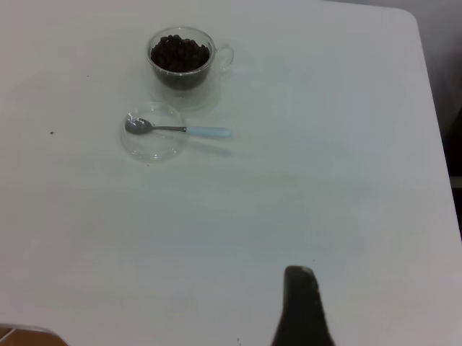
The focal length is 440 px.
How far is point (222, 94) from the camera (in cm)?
60.9
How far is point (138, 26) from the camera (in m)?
0.672
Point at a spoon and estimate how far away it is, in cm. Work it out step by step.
Position in the image: (135, 125)
Opposite edges: (125, 125), (229, 129)
Size in pixels = √((229 − 125)² + (129 − 125)²) = 104 px
Physical size ≈ 13.6 cm
Depth = focal length × physical size / size in pixels = 440 × 13.6 / 104 = 57.5 cm
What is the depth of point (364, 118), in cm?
59.8
